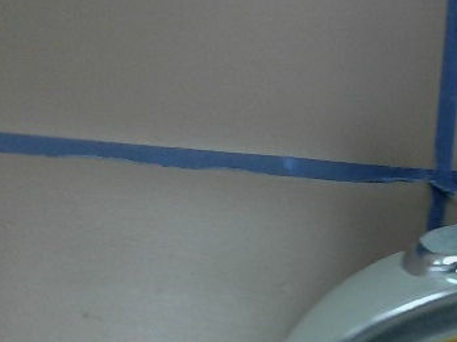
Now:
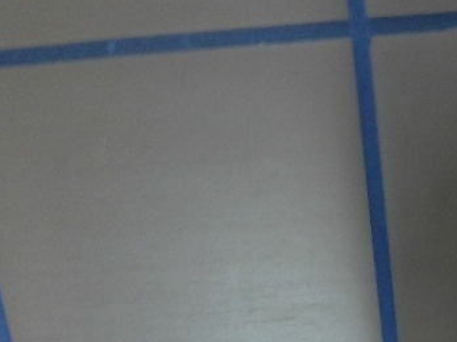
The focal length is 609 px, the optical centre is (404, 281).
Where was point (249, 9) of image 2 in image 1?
out of view
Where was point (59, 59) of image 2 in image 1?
out of view
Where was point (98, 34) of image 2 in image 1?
out of view
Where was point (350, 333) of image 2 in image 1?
out of view
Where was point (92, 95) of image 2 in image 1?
out of view
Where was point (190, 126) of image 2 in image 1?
out of view
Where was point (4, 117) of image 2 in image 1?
out of view
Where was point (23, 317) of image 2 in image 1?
out of view
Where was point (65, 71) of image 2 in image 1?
out of view
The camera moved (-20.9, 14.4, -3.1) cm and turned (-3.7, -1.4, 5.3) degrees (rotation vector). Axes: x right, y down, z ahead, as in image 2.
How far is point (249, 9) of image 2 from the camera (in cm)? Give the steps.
Match in image 1: out of view, so can't triangulate
Depth ~ 35.7 cm
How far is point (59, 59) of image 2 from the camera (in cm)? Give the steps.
Match in image 1: out of view, so can't triangulate
Depth ~ 36.3 cm
